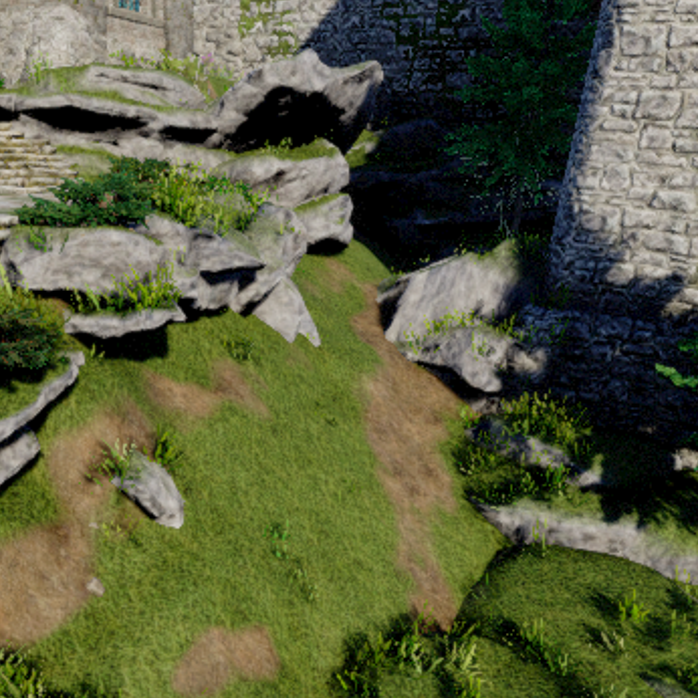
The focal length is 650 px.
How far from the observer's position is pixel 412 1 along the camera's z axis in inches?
1182

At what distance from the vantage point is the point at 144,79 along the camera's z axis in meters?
18.3

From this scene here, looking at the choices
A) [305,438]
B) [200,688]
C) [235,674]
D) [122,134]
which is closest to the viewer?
[200,688]

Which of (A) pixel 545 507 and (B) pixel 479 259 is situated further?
(B) pixel 479 259

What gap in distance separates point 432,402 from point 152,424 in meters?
8.77

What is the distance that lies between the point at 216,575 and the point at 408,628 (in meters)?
3.99

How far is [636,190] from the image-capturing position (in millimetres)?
16273

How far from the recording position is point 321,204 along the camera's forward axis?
67.7 feet

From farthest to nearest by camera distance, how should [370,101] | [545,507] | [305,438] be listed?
[370,101], [545,507], [305,438]

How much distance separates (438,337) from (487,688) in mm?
9307

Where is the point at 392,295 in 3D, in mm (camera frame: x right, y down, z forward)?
(1177, -1547, 20811)

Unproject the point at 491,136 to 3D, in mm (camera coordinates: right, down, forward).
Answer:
(4577, -7081, 24030)

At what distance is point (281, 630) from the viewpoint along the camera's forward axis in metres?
9.33

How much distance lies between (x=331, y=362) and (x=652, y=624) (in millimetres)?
8288

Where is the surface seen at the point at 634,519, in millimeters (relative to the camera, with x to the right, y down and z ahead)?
(5806, 3644, 14273)

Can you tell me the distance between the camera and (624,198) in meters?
16.4

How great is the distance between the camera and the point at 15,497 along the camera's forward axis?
7.64m

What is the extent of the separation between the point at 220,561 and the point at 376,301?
12871mm

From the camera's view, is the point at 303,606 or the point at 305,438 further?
the point at 305,438

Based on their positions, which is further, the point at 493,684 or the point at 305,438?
the point at 305,438

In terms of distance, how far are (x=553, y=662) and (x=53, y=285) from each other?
10325 millimetres

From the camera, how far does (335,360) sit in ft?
52.2

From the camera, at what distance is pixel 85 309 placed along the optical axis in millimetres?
9755
